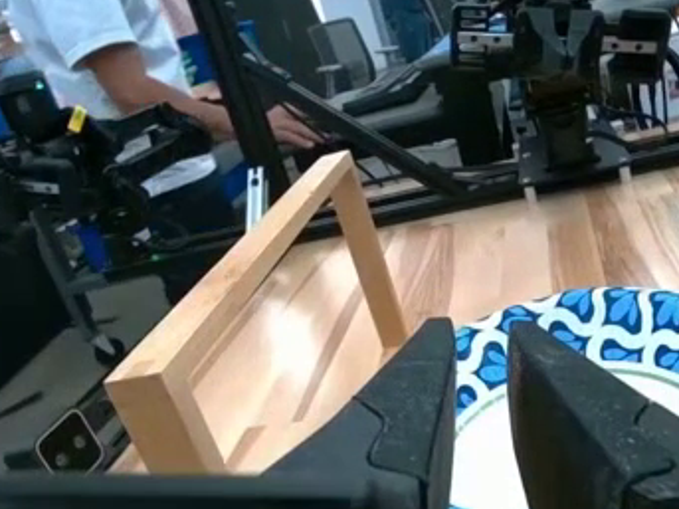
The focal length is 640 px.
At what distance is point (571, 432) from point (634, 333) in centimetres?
28.7

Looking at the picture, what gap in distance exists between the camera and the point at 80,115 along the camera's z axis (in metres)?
0.84

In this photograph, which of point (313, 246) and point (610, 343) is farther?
point (313, 246)

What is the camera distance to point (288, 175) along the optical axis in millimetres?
810

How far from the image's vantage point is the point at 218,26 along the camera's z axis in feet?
2.41

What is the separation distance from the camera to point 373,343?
0.53m

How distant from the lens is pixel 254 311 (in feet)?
2.22

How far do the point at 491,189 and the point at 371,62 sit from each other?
4.62 meters

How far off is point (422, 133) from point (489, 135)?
11.6 cm

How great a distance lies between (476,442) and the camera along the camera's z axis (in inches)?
12.15

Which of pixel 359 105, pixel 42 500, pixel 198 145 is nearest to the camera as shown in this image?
pixel 42 500

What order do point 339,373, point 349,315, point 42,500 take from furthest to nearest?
1. point 349,315
2. point 339,373
3. point 42,500

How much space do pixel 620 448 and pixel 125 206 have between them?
876 mm

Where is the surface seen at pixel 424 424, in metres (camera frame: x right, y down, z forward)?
(0.009, 0.018, 0.069)

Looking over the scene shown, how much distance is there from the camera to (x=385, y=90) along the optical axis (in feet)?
3.97

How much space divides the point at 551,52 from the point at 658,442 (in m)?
0.49

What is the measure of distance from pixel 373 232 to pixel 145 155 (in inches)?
23.92

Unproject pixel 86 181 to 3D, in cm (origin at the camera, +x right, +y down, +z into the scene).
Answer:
(-29.2, -8.6, 78.8)

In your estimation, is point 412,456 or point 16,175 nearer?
point 412,456

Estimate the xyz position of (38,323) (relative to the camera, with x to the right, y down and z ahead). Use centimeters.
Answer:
(-141.2, 32.6, 324.7)

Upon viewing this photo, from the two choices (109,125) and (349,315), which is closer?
(349,315)

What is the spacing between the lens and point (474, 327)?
35.8 cm

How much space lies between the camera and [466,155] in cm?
110.6
